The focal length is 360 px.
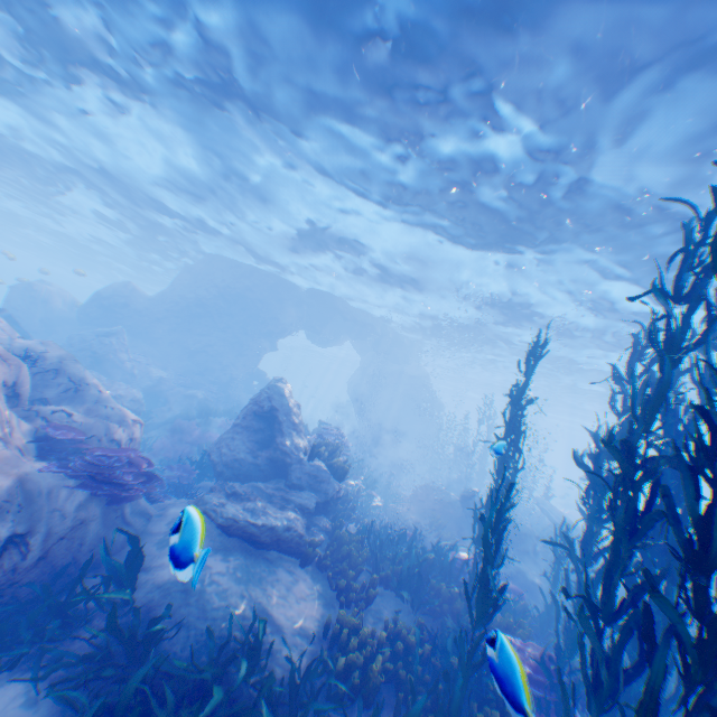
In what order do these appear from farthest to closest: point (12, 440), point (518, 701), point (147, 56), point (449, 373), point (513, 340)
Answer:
point (449, 373) > point (513, 340) > point (147, 56) > point (12, 440) > point (518, 701)

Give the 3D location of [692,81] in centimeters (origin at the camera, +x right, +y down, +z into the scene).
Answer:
(681, -565, 730)

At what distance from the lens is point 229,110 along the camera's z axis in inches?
472

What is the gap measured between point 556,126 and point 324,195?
904cm

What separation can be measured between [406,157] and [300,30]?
447cm

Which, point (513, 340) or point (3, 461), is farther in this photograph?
point (513, 340)

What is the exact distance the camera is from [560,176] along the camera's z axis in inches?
419

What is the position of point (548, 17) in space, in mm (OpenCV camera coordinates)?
(3691, -6631, 6969)

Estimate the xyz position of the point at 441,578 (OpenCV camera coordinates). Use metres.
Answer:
(2.15, 5.67, 9.23)

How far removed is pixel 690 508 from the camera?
309 centimetres

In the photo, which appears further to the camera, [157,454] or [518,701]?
[157,454]

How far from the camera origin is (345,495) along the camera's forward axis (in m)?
12.4

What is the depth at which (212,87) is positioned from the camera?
11250 millimetres

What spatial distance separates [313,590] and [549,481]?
19388mm

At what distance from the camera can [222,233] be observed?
23062mm

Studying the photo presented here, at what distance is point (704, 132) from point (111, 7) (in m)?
15.1

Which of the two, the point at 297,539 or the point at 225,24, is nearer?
the point at 297,539

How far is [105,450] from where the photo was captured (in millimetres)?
7172

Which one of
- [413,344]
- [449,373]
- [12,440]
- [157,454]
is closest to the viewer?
[12,440]

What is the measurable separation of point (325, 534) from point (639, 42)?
13.4m

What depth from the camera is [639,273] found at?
14.2 metres

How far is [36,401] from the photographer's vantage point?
32.0 feet

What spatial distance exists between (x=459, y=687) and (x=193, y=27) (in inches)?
596
